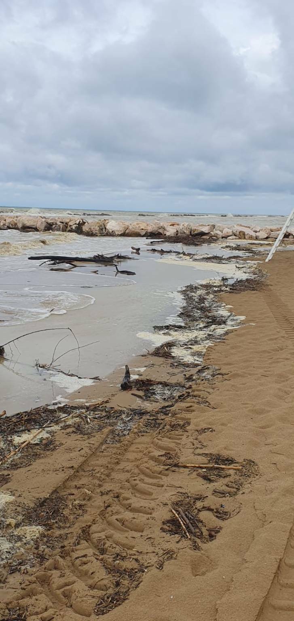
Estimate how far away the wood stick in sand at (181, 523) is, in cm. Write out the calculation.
Opposite edges: (171, 507), (190, 539)
Physical size ≈ 20.2 cm
Apparent size = √((190 - 171)² + (539 - 507)²) = 37 px
Focal length ≈ 440 px
Depth = focal length × physical size / apparent size = 440 × 20.2 / 37 = 240.2 cm
